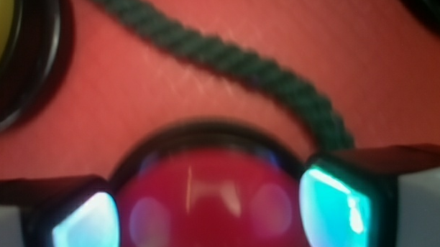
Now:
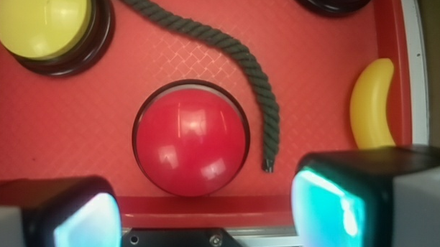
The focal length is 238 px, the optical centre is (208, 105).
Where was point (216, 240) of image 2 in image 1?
out of view
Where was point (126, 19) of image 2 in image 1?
[95, 31]
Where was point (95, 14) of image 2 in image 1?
[19, 26]
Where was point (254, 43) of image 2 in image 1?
[335, 83]
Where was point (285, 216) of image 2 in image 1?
out of view
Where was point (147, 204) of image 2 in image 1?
out of view
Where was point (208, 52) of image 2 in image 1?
[247, 100]
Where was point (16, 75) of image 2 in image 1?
out of view
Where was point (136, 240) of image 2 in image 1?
out of view
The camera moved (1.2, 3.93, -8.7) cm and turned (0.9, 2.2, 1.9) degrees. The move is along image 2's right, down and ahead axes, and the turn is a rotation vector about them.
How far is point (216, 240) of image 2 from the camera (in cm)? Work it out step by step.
Same point in image 1: out of view, so can't triangulate
Estimated depth ≈ 16.3 cm
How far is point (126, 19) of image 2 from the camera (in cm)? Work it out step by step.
Same point in image 1: (95, 31)
Lens distortion: small
Corrected for the turn = (95, 31) rotated by (-0.9, -2.2, -1.9) degrees = (82, 38)
Parallax in x = 82 - 126 = -44 px
Pixels from centre = 82 - 208 = -126 px
Depth = (focal length * move right - pixels from centre * move ahead) / parallax = (238 * 1.2 - (-126) * (-8.7)) / (-44) = (285.6 - 1096.2) / (-44) = -810.6 / (-44) = 18.4 cm
